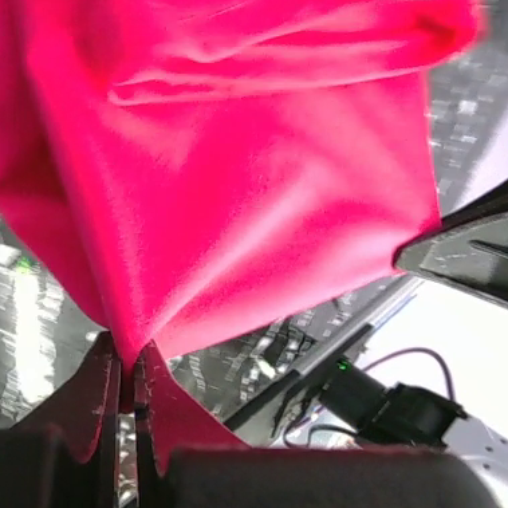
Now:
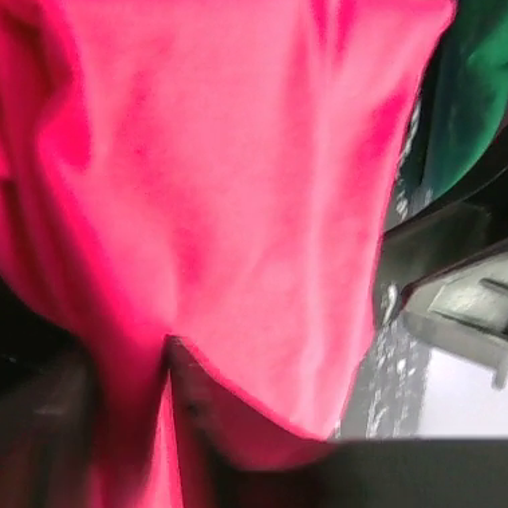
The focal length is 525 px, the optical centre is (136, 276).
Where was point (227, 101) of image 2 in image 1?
out of view
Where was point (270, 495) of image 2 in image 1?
on the gripper
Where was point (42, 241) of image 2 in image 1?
moved
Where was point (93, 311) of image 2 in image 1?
moved
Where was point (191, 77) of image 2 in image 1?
out of view
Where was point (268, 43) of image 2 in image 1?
out of view
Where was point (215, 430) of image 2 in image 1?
on the gripper
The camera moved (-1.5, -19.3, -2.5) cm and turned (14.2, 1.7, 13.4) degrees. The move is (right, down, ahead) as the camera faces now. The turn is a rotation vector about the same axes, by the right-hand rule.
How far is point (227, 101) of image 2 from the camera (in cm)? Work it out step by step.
Same point in image 1: out of view, so can't triangulate
Depth ≈ 13.8 cm
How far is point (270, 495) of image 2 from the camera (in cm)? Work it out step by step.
Same point in image 1: it moves with the camera, so can't triangulate
Depth ≈ 4.1 cm
